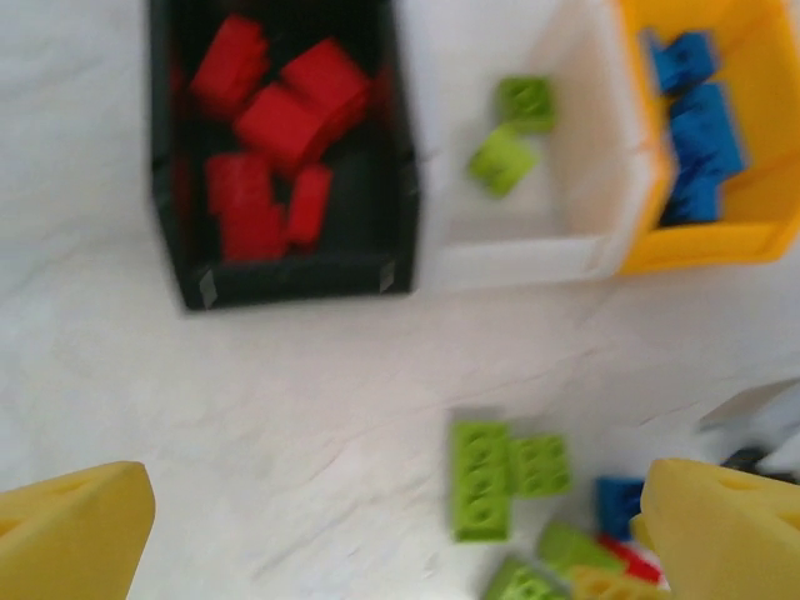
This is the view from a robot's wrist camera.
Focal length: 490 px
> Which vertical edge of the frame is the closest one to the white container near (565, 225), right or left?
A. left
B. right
B
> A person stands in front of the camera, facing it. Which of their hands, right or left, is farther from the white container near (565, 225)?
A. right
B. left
A
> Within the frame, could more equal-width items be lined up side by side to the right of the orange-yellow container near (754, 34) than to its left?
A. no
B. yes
A
